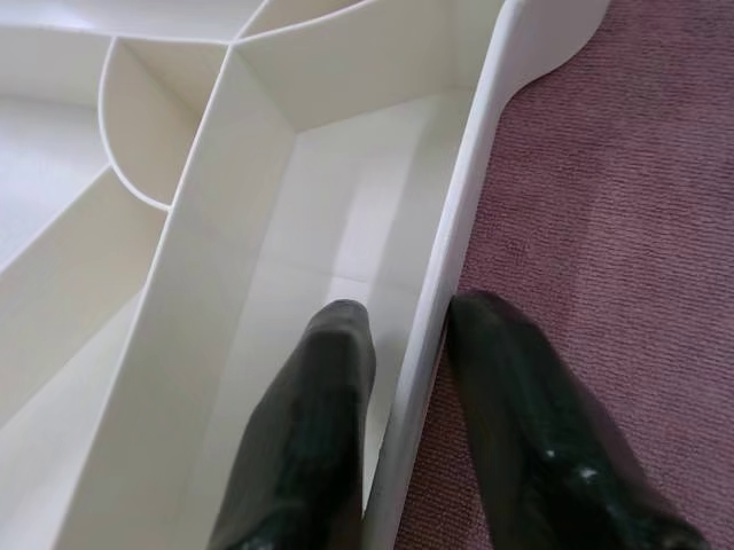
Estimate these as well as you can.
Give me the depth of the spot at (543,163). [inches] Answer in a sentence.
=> The distance between the lens and the spot at (543,163) is 4.9 in.
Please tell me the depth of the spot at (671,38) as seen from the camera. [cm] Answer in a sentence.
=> The spot at (671,38) is at a depth of 12.4 cm.
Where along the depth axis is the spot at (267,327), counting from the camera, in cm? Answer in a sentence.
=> The camera sees the spot at (267,327) at a depth of 13.5 cm.
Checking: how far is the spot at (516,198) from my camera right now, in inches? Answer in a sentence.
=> Along the camera's viewing axis, the spot at (516,198) is 4.9 in out.
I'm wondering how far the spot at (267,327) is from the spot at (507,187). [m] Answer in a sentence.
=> The vector from the spot at (507,187) to the spot at (267,327) has a length of 0.077 m.
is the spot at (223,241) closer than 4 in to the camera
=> no
